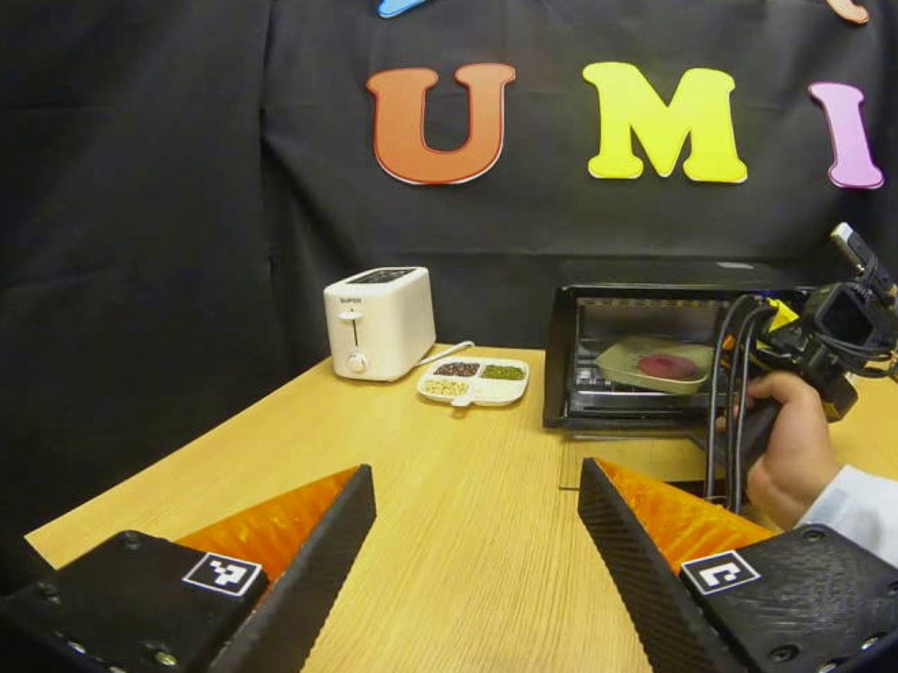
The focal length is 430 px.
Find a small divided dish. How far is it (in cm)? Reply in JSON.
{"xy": [465, 380], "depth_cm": 57.3}
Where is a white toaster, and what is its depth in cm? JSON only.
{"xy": [380, 301], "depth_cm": 58.2}
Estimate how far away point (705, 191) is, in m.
0.743
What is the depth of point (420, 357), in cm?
69.1
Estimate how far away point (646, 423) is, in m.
0.444
